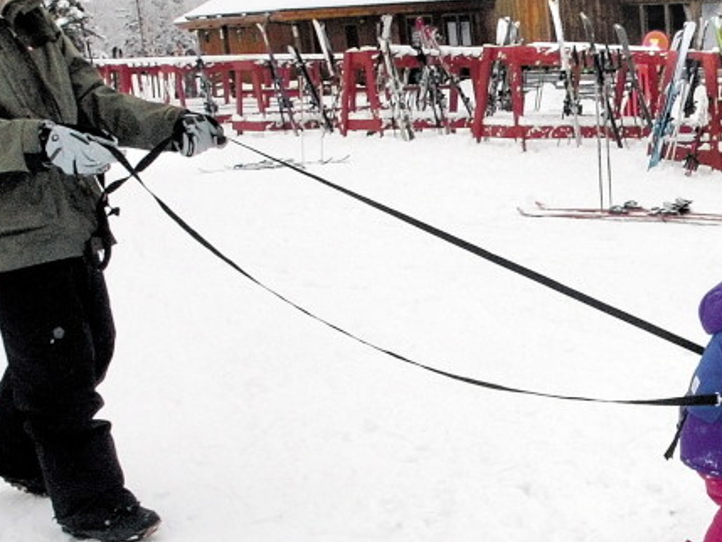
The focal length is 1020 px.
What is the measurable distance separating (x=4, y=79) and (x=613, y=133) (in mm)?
10576

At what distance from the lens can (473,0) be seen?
96.8 ft

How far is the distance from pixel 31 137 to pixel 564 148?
10738mm

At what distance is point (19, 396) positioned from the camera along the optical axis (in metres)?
3.29

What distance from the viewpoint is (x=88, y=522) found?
3349 millimetres

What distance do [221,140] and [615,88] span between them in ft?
36.7

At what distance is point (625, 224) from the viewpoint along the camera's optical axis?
8.13m

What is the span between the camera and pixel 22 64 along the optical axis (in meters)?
3.20

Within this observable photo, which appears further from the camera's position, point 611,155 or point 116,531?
point 611,155

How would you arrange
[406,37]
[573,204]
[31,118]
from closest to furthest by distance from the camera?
[31,118], [573,204], [406,37]

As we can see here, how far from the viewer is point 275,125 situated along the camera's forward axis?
17981 millimetres

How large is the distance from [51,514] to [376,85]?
14.2m

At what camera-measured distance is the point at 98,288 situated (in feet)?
11.3

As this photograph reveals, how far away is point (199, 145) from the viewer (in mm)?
3328

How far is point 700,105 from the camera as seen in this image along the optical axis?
1073 cm

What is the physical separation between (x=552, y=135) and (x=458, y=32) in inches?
730

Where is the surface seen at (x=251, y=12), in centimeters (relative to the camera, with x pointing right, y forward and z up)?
(-342, 3205, 812)

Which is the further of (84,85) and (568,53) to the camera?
(568,53)

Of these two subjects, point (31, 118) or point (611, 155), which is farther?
point (611, 155)

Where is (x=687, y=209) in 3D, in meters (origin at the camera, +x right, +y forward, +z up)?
(2.69, 8.17, 0.51)

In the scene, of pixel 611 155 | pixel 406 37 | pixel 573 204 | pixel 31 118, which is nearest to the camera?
pixel 31 118

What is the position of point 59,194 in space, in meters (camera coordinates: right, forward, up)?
(-0.92, 3.19, 0.24)

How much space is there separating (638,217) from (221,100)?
2117 centimetres
